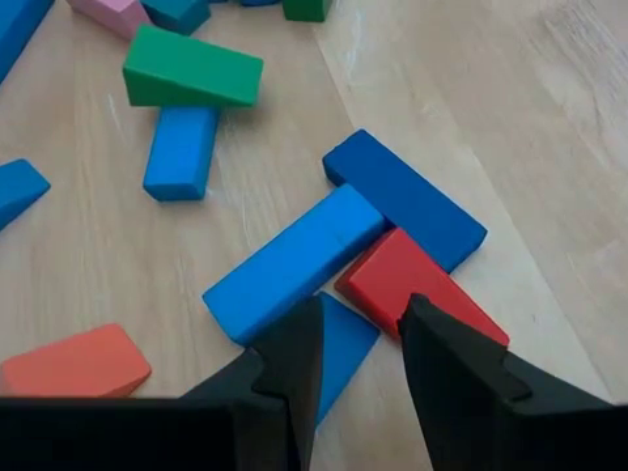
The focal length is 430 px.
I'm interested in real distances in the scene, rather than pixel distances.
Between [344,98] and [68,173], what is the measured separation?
0.147 metres

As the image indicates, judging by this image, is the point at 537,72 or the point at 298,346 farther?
the point at 537,72

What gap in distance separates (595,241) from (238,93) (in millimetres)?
168

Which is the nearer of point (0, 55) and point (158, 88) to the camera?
point (158, 88)

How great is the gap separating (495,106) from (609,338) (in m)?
0.114

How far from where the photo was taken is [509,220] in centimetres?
17.5

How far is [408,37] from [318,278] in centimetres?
14.7

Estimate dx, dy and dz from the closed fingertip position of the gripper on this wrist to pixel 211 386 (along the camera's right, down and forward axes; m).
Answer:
(-0.029, 0.002, -0.047)

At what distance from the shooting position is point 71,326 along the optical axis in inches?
7.22

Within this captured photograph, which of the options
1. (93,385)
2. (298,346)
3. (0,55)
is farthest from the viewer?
(0,55)

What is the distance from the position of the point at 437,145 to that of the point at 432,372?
0.137m

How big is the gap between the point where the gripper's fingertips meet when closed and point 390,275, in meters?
0.044

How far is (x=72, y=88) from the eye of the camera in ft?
0.814

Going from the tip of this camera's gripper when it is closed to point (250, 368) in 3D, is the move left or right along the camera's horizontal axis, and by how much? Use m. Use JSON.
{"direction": "left", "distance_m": 0.024}

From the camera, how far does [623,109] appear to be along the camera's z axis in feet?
0.623

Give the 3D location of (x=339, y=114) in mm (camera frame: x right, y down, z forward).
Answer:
(13, -60, 212)

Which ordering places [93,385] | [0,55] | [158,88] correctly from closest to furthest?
[93,385] → [158,88] → [0,55]

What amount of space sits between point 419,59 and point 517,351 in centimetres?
15.2

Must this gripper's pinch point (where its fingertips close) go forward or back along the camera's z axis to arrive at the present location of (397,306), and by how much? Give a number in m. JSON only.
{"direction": "forward", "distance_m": 0.039}

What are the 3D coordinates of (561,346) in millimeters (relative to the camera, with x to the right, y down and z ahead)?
(91, 41, 151)

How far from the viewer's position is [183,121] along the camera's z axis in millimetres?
205

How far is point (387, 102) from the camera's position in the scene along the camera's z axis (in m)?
0.210

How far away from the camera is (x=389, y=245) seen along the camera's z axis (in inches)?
5.99

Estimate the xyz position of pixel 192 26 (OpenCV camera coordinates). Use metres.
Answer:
(-0.071, -0.123, 0.252)

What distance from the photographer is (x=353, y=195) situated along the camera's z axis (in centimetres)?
17.4

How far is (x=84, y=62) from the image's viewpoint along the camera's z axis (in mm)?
256

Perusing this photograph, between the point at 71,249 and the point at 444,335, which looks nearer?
the point at 444,335
